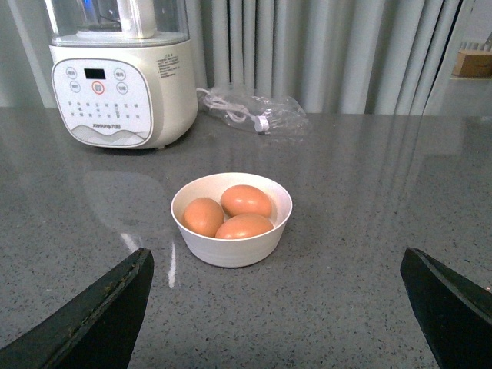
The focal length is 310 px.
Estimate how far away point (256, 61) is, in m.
0.678
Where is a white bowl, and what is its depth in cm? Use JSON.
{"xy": [244, 251], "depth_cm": 27.1}
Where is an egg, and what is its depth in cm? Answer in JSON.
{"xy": [243, 226], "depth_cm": 27.9}
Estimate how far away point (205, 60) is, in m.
0.694
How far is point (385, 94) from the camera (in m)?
0.704
